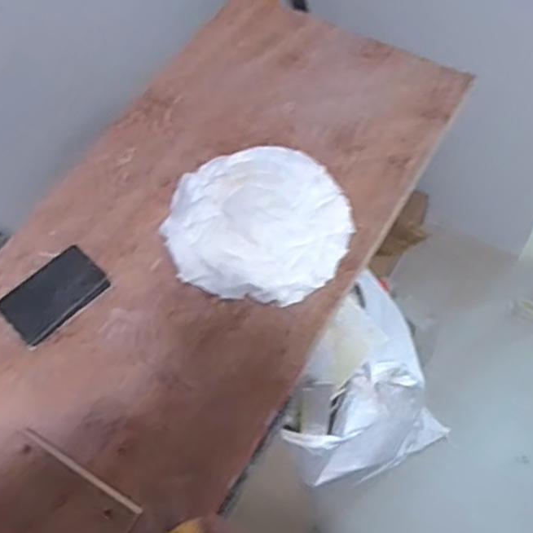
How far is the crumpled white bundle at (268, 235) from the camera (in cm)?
66.2
